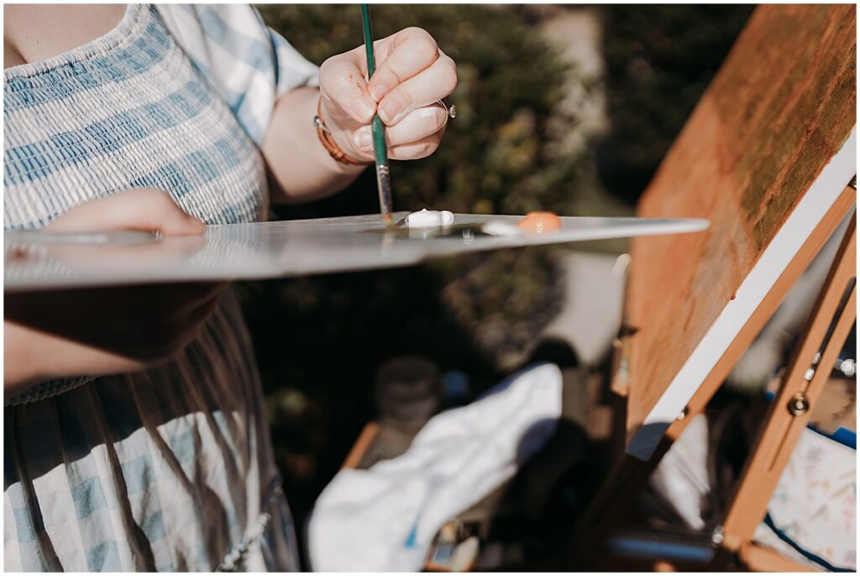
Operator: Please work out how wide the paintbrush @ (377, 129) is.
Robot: 0.4 inches
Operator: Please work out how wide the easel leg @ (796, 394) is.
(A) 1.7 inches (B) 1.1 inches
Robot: (B)
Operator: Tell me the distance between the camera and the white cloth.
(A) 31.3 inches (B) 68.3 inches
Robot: (A)
